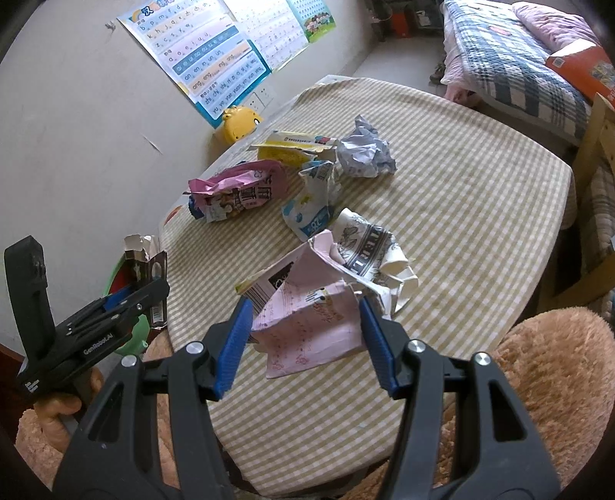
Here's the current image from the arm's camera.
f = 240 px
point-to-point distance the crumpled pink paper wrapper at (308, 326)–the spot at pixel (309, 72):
128.4 centimeters
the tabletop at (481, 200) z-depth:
19.7 centimeters
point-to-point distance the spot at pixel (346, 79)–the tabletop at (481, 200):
40.0 centimeters
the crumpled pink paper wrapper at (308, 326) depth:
11.9 centimeters
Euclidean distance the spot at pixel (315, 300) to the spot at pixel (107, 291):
56.2 centimeters
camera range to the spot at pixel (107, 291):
40.3 centimeters
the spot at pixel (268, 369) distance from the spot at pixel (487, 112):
44.3 centimeters
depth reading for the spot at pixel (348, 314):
11.6 centimeters
